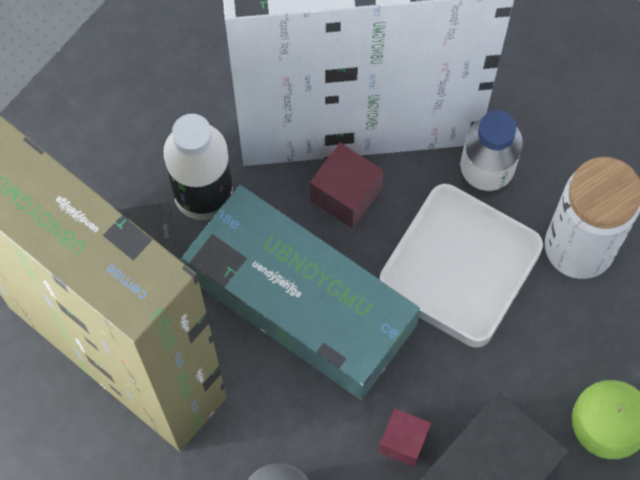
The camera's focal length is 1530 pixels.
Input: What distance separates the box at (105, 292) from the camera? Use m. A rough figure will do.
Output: 0.9
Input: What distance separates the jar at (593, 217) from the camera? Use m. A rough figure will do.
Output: 1.2
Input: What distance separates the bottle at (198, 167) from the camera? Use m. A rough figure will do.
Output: 1.2
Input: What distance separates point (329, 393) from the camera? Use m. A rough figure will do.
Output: 1.3
